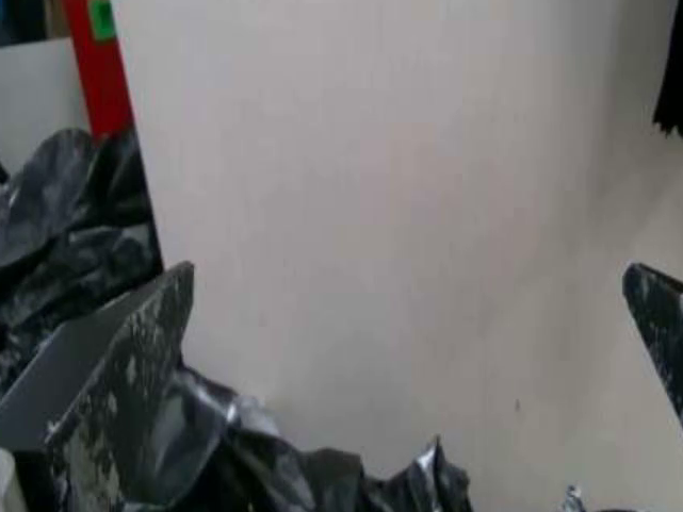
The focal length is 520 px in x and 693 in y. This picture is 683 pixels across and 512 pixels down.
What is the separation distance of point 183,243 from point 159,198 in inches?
1.68

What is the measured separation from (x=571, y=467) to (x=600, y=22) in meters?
0.330

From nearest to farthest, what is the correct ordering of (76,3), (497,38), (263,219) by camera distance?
(497,38), (263,219), (76,3)

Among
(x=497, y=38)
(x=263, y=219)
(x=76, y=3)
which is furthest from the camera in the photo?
(x=76, y=3)

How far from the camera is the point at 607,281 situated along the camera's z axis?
18.36 inches

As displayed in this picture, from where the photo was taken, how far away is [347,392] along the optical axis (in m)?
0.568

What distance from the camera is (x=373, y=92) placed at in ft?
1.542

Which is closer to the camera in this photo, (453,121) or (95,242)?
(453,121)

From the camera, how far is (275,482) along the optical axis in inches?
14.92

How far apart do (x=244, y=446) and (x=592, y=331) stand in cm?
32.8

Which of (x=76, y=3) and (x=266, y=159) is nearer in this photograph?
(x=266, y=159)

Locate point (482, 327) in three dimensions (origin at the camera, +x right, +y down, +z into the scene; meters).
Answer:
(0.140, 0.053, 0.509)

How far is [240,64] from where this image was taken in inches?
19.39

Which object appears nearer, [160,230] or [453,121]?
[453,121]

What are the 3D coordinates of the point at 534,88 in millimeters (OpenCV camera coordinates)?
(164, -106, 436)

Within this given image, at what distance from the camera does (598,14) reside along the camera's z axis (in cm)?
40.8

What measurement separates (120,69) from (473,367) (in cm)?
52.3

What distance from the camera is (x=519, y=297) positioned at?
1.611ft

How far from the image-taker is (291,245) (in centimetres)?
53.3

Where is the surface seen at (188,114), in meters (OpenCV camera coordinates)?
(-0.149, -0.104, 0.520)

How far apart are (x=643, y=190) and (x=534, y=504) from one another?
0.275m

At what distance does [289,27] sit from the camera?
47.2 cm

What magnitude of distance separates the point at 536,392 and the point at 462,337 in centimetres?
8.5
